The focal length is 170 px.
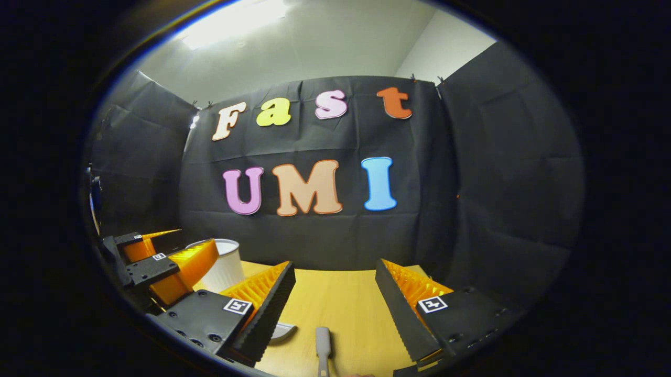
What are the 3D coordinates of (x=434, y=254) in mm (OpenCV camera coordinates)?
(487, 263, 679)

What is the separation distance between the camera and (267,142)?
0.752 m

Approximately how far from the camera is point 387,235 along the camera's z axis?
69.3 centimetres

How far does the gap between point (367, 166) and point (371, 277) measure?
0.503m

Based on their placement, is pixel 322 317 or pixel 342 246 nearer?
pixel 322 317

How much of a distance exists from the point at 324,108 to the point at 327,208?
1.768 feet

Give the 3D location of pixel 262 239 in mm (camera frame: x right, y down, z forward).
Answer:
(-329, 189, 772)

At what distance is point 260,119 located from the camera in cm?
75.1

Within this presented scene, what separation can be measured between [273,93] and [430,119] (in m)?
0.839

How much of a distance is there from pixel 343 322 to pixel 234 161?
90.9 centimetres

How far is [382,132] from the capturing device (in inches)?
26.88

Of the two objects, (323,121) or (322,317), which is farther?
(323,121)

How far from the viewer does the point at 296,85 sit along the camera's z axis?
0.718 meters

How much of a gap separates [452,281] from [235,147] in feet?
4.464

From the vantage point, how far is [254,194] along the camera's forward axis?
30.04 inches

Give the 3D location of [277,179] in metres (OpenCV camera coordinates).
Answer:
(-0.243, -0.132, 0.749)

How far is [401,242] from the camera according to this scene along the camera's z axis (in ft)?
2.243

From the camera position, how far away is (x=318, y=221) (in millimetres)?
733

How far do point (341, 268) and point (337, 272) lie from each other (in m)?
0.073

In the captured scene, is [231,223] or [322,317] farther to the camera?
[231,223]

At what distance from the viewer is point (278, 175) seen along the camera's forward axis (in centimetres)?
74.7
